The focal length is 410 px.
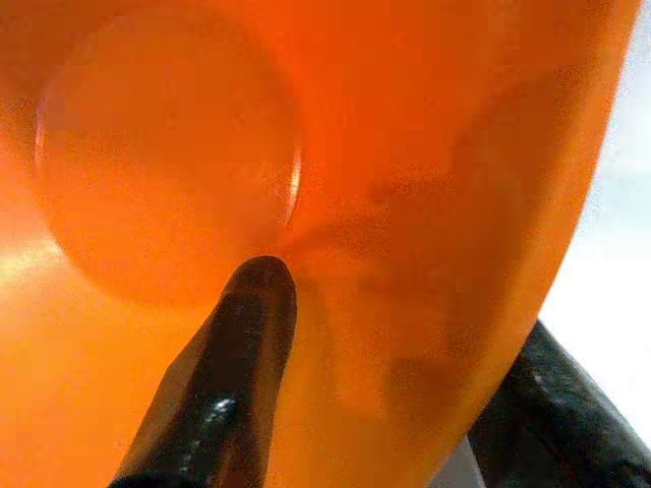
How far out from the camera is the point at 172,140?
0.115m

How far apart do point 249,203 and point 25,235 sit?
6.8 cm

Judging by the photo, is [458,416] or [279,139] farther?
[279,139]

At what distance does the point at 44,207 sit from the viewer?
0.124 m

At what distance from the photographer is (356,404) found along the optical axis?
74 millimetres

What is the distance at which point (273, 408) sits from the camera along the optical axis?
0.227ft

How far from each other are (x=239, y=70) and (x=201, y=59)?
0.011 meters

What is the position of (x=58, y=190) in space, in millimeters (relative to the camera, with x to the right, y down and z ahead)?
(-78, -15, 123)

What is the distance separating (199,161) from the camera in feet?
0.376

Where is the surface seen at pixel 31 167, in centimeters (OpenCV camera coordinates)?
(-8.6, -2.2, 12.4)

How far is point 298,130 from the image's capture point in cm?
11.1

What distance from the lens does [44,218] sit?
0.408 ft

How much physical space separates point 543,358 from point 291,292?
1.99 inches

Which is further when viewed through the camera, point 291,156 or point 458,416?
point 291,156

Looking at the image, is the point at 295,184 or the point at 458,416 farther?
the point at 295,184

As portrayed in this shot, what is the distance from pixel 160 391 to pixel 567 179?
6.6cm

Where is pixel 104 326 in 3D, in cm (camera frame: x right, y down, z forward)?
(-6.3, 2.5, 12.1)

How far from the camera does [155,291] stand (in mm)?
123

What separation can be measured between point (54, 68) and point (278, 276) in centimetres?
9.1

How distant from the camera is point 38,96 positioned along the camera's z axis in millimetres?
122
